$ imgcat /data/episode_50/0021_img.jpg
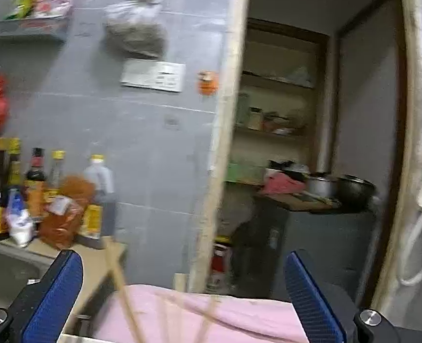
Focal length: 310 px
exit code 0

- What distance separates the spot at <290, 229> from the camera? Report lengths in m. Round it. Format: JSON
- {"result_m": 1.27}
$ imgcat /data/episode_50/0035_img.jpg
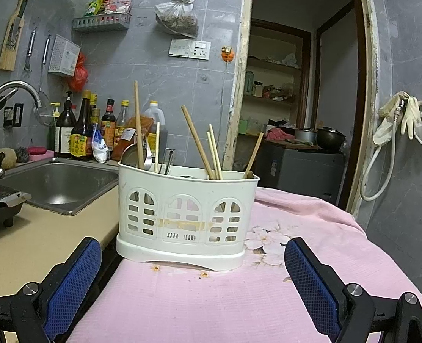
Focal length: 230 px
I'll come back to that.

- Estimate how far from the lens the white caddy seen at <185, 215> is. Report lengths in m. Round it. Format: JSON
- {"result_m": 0.28}
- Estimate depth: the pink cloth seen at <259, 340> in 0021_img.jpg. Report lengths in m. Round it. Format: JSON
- {"result_m": 0.46}
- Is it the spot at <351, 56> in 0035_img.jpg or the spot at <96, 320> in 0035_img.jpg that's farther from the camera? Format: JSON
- {"result": "spot at <351, 56> in 0035_img.jpg"}
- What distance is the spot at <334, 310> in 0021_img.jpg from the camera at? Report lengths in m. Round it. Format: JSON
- {"result_m": 0.08}
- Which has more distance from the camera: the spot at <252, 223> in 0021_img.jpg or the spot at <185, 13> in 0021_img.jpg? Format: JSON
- {"result": "spot at <252, 223> in 0021_img.jpg"}
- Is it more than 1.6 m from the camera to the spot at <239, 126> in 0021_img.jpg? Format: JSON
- {"result": true}
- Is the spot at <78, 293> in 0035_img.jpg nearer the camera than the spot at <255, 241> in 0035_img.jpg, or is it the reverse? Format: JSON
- {"result": "spot at <78, 293> in 0035_img.jpg"}
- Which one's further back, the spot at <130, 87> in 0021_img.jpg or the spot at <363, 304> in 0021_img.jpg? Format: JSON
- {"result": "spot at <363, 304> in 0021_img.jpg"}
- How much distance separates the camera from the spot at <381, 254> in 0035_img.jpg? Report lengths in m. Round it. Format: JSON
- {"result_m": 0.36}
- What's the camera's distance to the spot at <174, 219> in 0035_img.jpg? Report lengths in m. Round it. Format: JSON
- {"result_m": 0.28}
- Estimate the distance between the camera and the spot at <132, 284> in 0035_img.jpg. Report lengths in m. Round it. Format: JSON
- {"result_m": 0.24}
